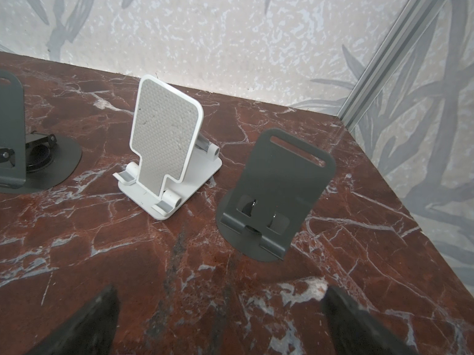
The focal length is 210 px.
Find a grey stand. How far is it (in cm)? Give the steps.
Pixel: (261, 212)
Edge pixels: (240, 176), (306, 215)
Span in pixels = sqrt((306 - 240)^2 + (215 - 176)^2) = 77 px
Physical span ≈ 5.8 cm
Distance = focal length * physical span / span in pixels = 210 * 5.8 / 77 = 15.8 cm
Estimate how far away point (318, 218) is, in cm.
24.1
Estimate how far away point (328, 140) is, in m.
0.367
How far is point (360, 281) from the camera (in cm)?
19.9
